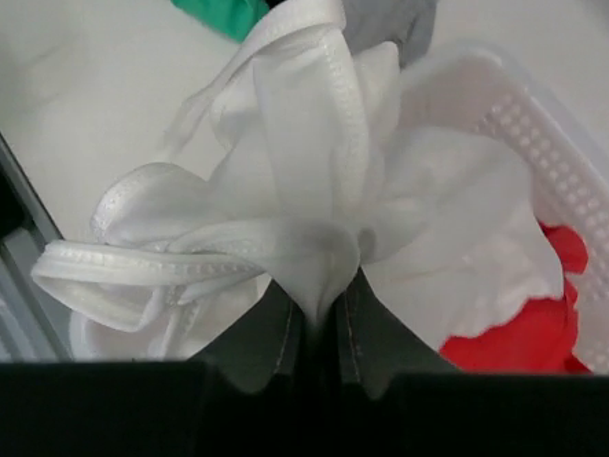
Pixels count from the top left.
The estimated depth of the spot at (282, 346) from the camera is nine centimetres.
From the lens, the spot at (96, 50) is about forty-nine centimetres away.
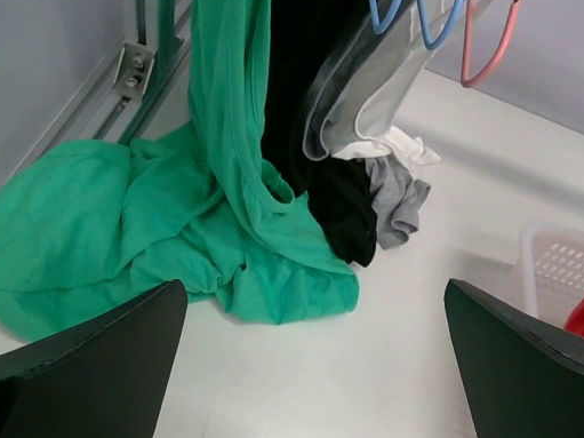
The estimated depth of the spot at (433, 94) from the camera is seventy-one centimetres.
From the lens, the spot at (169, 161) is about forty-five centimetres away.
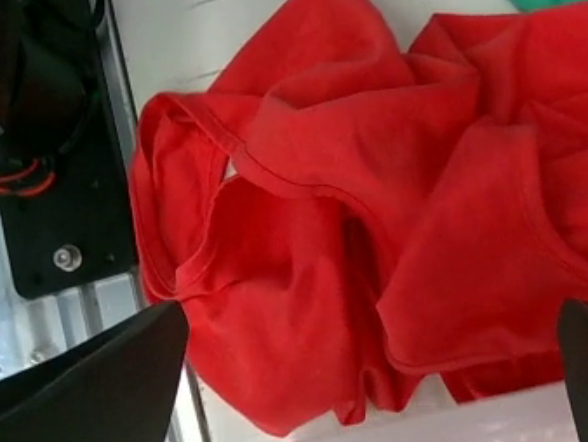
The estimated depth of the spot at (524, 56) from the camera is thirty-two centimetres.
From the lens, the spot at (25, 173) is about thirty-eight centimetres away.
